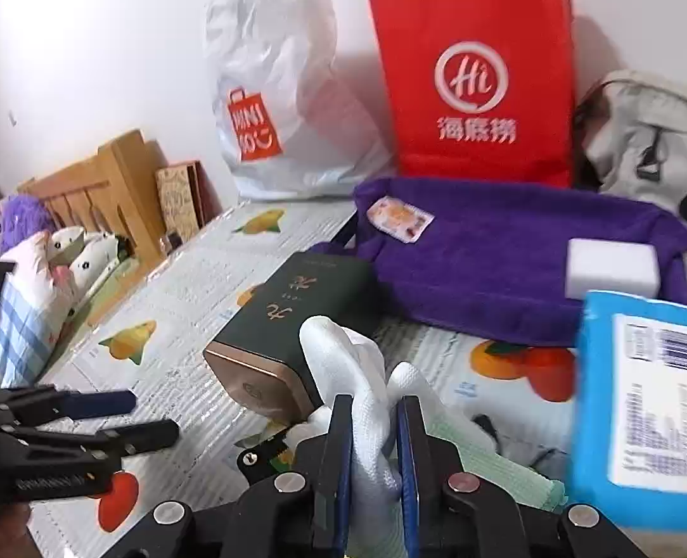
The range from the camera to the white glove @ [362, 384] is eleven centimetres.
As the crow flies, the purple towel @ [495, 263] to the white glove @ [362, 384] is twenty-eight centimetres.
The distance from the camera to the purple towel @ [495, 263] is thirty-five centimetres.
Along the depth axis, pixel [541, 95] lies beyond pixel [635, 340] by eighteen centimetres.
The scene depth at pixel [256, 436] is twenty-six centimetres.
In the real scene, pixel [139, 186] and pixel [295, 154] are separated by sixty-three centimetres, point to point.
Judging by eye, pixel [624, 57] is thirty-six centimetres from the camera.
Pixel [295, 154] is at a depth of forty-nine centimetres.
